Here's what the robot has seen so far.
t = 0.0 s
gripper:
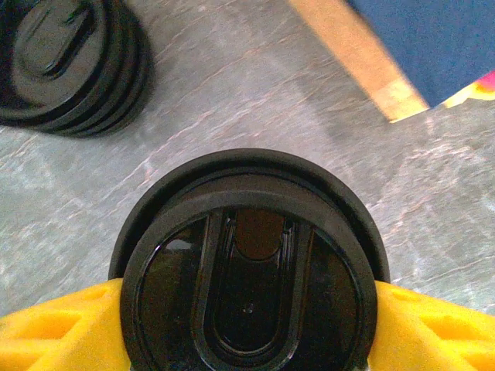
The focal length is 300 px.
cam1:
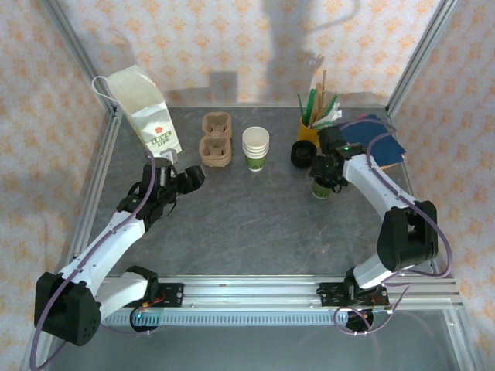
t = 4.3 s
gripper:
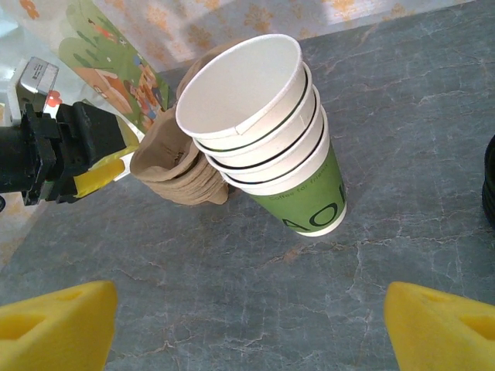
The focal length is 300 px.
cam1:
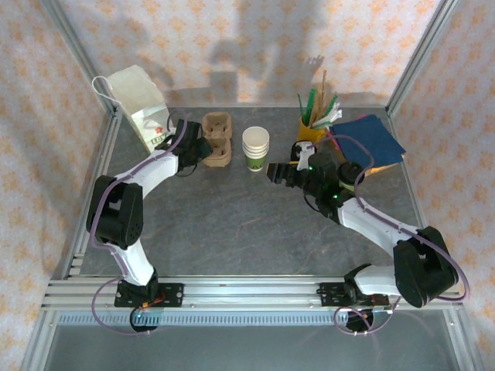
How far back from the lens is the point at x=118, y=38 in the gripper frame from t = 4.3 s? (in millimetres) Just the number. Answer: 512
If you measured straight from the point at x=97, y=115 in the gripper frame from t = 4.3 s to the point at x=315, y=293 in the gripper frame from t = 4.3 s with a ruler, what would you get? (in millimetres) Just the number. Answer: 248
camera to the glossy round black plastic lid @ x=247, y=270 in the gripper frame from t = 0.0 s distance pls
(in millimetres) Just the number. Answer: 86
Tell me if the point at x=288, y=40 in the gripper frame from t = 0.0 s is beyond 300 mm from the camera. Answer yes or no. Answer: No
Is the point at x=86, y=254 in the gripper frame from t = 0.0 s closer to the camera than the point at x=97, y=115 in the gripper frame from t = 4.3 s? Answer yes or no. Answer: Yes
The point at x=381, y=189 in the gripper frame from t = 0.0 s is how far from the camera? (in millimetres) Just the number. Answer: 201
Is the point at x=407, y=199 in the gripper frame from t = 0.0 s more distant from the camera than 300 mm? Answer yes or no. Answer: No
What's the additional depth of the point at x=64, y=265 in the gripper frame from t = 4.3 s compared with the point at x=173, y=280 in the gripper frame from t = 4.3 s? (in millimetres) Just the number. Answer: 119
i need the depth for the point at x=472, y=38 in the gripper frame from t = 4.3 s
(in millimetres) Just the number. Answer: 320
